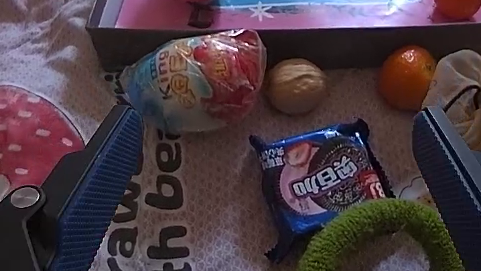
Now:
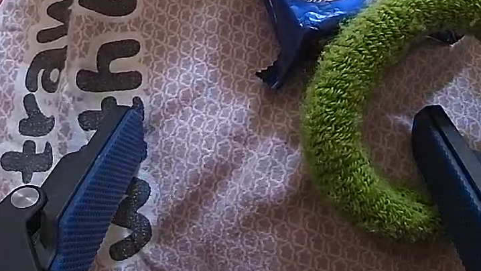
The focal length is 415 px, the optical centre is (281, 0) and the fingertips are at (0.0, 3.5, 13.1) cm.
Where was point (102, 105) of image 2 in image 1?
[163, 267]
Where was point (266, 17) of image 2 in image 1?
[270, 215]
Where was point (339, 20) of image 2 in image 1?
[317, 226]
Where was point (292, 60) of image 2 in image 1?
[287, 247]
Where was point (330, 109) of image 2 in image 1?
out of view
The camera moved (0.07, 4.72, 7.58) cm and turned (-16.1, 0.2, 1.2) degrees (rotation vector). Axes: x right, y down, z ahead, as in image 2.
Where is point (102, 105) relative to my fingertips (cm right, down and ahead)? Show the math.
Same point in image 1: (163, 267)
Lens distortion: too large to triangulate
Depth by eye ≈ 11.8 cm
Right of the camera ≈ -5.6 cm
Down from the camera ≈ 3.3 cm
From the fingertips = (right, down, depth) - fingertips = (-5.6, 3.3, 11.8) - (0.0, 3.5, 13.1) = (-5.6, -0.2, -1.3) cm
Between the fingers? no
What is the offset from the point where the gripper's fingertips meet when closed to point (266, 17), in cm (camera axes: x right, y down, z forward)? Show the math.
Same point in image 1: (270, 215)
Lens distortion: too large to triangulate
Depth by eye ≈ 13.9 cm
Right of the camera = (x - centre x) * depth / focal length = (266 - 281) * 13.9 / 415 = -0.5 cm
Down from the camera = (y - centre y) * depth / focal length = (17 - 0) * 13.9 / 415 = 0.6 cm
From the fingertips = (right, down, depth) - fingertips = (-0.5, 0.6, 13.9) - (0.0, 3.5, 13.1) = (-0.5, -2.9, 0.8) cm
Between the fingers? no
